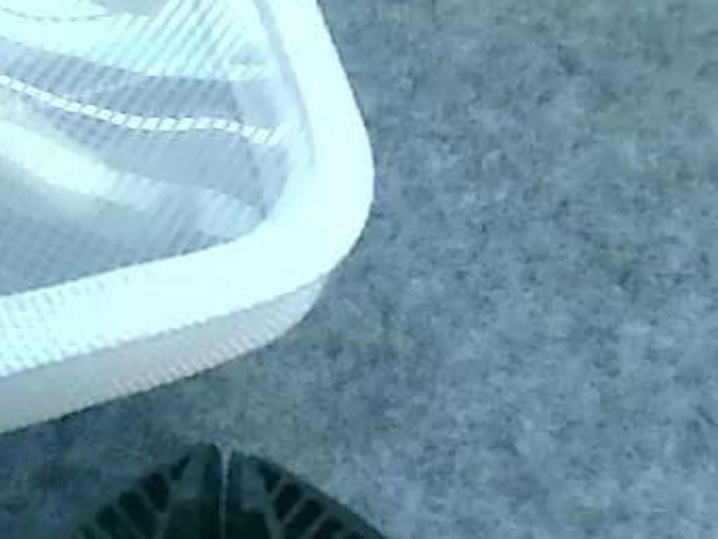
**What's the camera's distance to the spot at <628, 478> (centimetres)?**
15.2 centimetres

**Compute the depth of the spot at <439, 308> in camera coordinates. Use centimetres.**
15.8 centimetres

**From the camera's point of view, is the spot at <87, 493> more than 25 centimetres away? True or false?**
false

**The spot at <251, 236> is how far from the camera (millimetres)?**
129 millimetres

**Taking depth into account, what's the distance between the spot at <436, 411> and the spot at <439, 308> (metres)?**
0.017 metres

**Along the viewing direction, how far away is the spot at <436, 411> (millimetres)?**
153 millimetres

